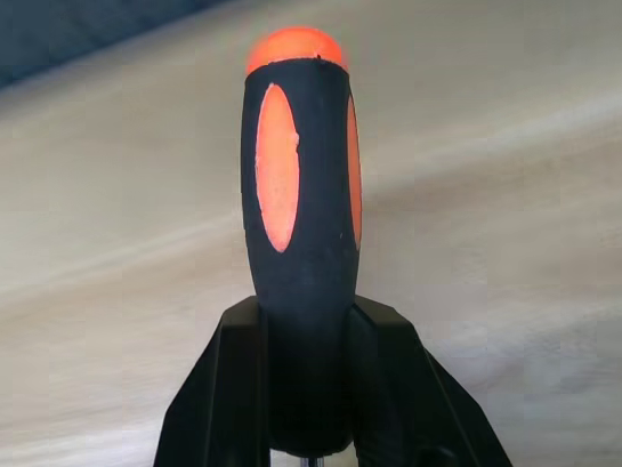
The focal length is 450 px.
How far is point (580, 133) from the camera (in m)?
0.144
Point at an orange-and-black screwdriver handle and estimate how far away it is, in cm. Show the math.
Pixel: (299, 158)
Endpoints: (292, 28), (315, 456)
Size in the image = √((315 − 292)² + (456 − 28)²) = 429 px
Physical size ≈ 8.2 cm
Depth = focal length × physical size ÷ size in the image = 450 × 8.2 ÷ 429 = 8.6 cm
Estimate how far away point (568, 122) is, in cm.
14.6
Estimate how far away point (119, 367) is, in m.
0.168
